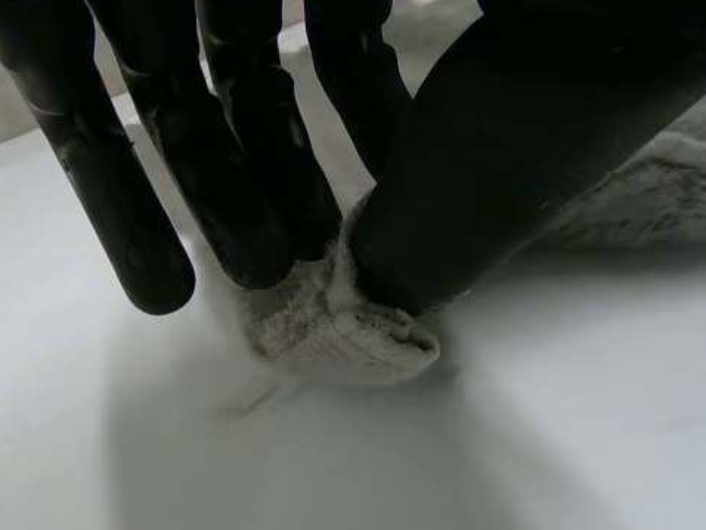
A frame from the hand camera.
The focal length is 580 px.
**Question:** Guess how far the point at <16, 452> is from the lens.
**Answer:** 17.4 centimetres

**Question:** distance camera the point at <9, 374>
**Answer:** 20.8 centimetres

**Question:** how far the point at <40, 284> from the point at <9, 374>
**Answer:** 6.5 centimetres

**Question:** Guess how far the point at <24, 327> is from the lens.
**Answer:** 23.4 centimetres

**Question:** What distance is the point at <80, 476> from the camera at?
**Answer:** 16.1 centimetres

